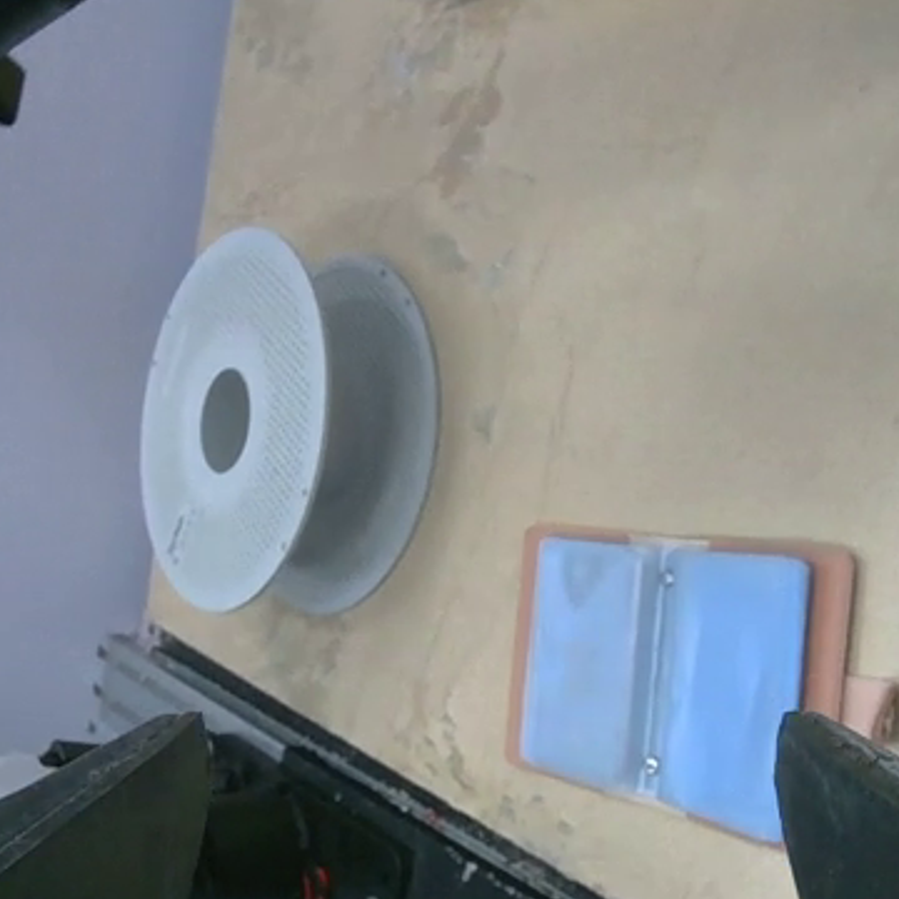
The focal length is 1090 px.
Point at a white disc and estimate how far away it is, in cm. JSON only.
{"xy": [233, 410], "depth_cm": 56.6}
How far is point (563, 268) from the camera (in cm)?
47.4
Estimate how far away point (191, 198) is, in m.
0.78
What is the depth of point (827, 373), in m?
0.37
